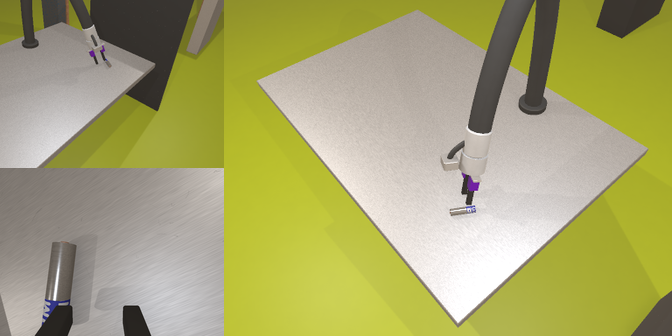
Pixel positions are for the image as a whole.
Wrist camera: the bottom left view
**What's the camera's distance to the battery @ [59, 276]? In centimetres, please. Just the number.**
10

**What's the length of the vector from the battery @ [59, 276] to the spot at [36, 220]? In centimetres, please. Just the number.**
7

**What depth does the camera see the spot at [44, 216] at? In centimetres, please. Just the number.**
14

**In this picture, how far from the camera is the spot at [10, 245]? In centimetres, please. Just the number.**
14

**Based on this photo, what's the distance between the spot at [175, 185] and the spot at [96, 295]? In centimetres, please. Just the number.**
10

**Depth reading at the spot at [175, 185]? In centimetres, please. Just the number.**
10

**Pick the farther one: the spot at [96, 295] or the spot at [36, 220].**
spot at [36, 220]

